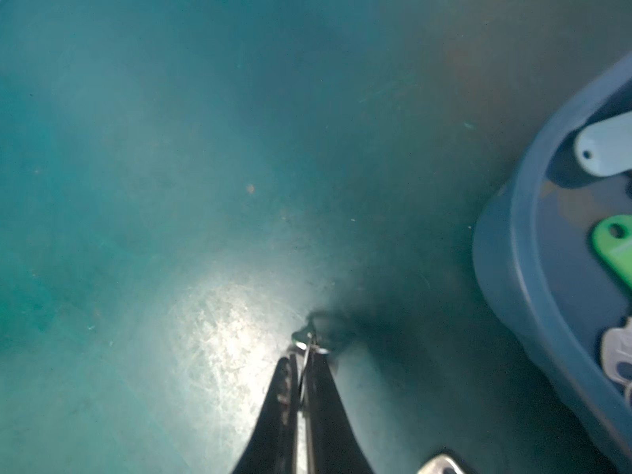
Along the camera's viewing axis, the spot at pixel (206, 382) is 0.15m out.
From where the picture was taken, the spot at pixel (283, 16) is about 0.18m away.
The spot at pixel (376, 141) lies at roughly 0.16m from the camera.
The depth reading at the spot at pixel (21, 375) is 0.17m.
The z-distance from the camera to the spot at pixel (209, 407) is 0.15m.
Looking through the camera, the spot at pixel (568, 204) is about 0.13m away.
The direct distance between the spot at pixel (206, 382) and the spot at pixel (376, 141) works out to 0.16m.
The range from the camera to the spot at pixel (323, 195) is 0.16m.
